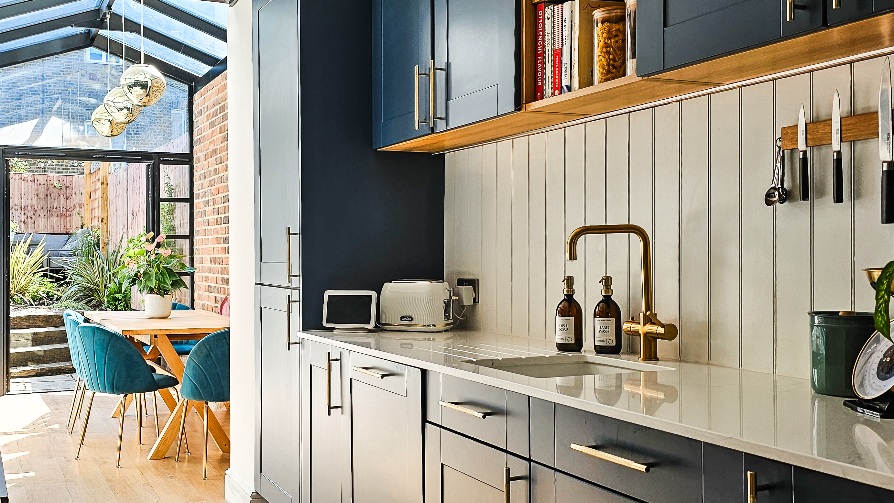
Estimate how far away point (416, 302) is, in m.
3.27
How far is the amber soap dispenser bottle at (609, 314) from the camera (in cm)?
250.2
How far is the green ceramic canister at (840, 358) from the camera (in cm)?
171.1
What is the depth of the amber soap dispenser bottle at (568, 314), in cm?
259.0
